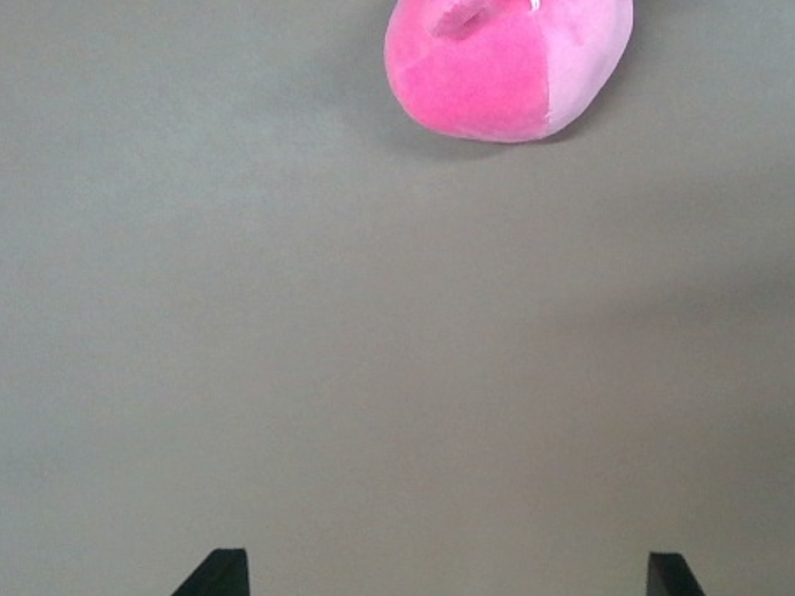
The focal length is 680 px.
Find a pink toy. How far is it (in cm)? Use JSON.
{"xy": [508, 35], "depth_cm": 43.0}
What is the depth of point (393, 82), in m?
0.501
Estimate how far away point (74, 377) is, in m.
0.656
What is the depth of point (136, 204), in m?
0.611
